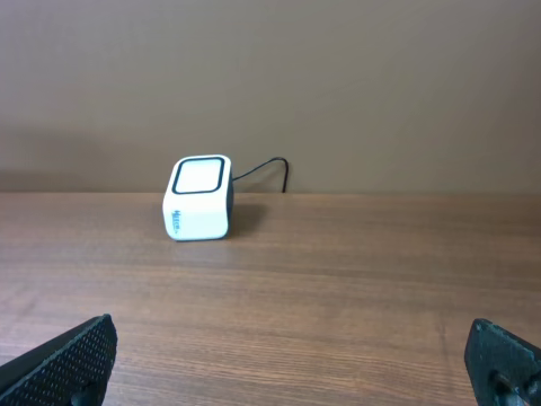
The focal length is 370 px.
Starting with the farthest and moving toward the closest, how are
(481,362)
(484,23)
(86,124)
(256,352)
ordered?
(86,124) → (484,23) → (256,352) → (481,362)

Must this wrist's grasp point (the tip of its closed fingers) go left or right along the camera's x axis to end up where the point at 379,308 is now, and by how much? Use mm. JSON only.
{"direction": "right", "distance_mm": 105}

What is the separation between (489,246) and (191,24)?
1.713ft

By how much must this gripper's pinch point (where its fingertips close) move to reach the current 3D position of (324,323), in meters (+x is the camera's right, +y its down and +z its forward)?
(0.047, 0.082, 0.258)

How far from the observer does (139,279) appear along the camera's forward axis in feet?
1.480

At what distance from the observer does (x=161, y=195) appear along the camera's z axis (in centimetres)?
68.5

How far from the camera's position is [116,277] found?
0.459 meters

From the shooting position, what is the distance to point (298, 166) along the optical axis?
623 millimetres

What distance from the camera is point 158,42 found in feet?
1.905

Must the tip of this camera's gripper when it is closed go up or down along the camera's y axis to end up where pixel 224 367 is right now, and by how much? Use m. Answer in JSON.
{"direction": "down", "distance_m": 0.107}

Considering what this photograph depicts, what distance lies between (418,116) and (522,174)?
0.617 ft

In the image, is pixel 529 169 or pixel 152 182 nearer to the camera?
pixel 529 169

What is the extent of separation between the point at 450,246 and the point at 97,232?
0.506m

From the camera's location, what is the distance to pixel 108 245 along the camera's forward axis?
0.535m

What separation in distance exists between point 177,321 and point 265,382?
121 mm

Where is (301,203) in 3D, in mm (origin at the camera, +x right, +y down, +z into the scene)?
(52, 1, 599)

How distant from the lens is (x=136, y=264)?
481mm

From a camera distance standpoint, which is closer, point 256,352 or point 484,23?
point 256,352

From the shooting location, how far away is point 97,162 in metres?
0.713

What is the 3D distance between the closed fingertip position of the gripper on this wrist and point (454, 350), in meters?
0.277

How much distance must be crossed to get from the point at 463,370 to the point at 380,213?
11.07 inches

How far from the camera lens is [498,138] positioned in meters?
0.528

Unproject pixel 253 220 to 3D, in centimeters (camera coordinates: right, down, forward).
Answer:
(-2.6, 2.7, 56.2)

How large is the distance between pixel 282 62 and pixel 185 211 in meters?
0.265

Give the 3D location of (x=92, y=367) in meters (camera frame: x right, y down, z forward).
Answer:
(-0.041, 0.038, 0.087)

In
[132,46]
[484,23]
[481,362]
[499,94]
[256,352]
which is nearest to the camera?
[481,362]

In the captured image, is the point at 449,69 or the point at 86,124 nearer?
the point at 449,69
